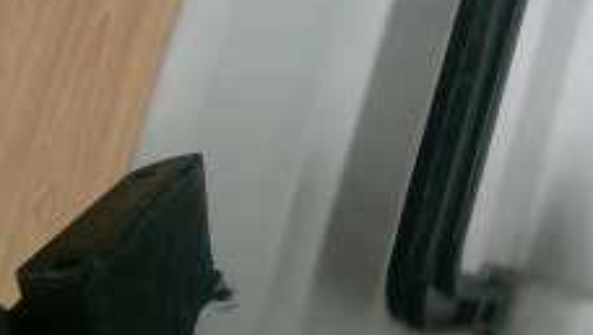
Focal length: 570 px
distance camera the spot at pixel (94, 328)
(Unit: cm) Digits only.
7.0
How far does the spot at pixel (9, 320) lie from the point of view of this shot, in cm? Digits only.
7.1
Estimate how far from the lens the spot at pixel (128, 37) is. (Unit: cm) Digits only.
30.1
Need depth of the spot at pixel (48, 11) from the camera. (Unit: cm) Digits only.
31.3
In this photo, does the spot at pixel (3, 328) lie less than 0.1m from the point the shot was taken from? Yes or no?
yes
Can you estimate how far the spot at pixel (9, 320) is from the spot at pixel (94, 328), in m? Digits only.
0.010
